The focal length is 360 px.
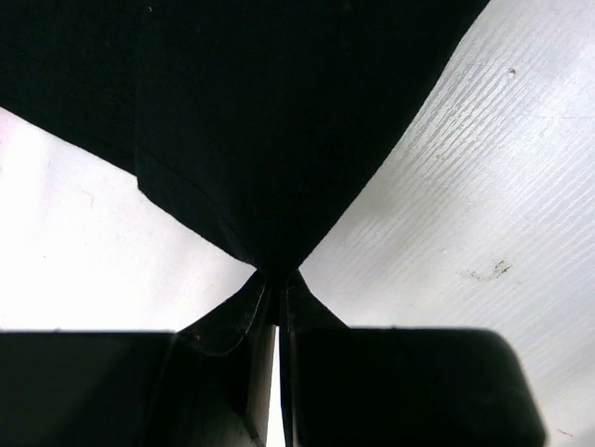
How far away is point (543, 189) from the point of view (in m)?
0.147

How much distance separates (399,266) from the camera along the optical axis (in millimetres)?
174

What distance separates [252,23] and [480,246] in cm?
13.2

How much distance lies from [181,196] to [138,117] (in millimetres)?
39

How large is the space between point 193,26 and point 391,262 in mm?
130

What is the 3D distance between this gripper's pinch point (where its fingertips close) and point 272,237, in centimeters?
2.0

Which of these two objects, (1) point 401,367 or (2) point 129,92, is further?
(2) point 129,92

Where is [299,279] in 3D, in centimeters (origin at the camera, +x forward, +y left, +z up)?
(12.2, -0.2, -1.7)

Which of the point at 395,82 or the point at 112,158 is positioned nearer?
the point at 395,82

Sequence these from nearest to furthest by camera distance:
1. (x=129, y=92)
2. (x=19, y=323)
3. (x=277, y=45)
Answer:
(x=277, y=45) → (x=129, y=92) → (x=19, y=323)

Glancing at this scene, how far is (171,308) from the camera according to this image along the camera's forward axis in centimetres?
21.2

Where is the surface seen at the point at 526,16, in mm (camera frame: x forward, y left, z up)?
(124, -80, 73)

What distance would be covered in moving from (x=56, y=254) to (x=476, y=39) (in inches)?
9.26

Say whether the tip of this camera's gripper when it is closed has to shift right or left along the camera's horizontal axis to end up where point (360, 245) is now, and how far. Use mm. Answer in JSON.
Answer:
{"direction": "right", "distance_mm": 37}

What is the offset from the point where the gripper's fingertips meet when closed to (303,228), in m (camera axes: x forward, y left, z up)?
(0.015, -0.010, 0.017)

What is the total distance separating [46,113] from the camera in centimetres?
16.5

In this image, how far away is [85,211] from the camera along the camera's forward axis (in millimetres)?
193

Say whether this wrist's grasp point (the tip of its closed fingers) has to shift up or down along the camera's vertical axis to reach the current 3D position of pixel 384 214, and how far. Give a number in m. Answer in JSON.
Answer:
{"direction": "up", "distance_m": 0.024}

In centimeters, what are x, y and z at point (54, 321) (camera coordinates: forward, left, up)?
(23.6, 15.7, -6.1)

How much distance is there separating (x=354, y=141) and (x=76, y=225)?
157 millimetres

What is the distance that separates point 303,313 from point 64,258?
0.180m

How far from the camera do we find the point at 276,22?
0.128 m

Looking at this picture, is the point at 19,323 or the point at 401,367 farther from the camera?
the point at 19,323

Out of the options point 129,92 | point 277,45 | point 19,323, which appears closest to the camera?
point 277,45

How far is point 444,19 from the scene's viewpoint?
12.2cm

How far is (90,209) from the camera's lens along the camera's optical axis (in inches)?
7.56

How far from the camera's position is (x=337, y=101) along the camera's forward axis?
13.8cm
